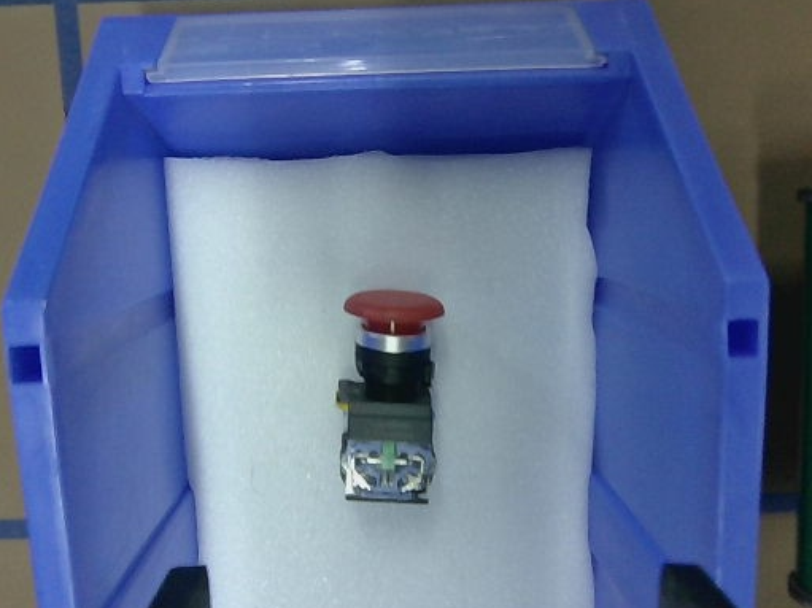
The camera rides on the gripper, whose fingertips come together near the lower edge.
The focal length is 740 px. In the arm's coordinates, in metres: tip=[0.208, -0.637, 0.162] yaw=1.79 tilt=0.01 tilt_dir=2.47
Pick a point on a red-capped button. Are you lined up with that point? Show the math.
Red-capped button: at (391, 392)
Where the gripper would land: (416, 435)
Error right in the image: about -0.009 m
Error up in the image: about 0.016 m
Image right, in the arm's axes = (cos(yaw), sin(yaw)) = (cos(1.79), sin(1.79)) = (-0.217, 0.976)
Image up, in the arm's axes = (-sin(yaw), cos(yaw)) = (-0.976, -0.217)
Move = error right * image right + error up * image up = -0.009 * (-0.217, 0.976) + 0.016 * (-0.976, -0.217) = (-0.014, -0.012) m
Target = tip + move = (0.208, -0.637) + (-0.014, -0.012) = (0.194, -0.649) m
Distance to move = sqrt((-0.014)^2 + (-0.012)^2) = 0.018 m
Lined up (within 0.02 m)? 0.018 < 0.02, so yes
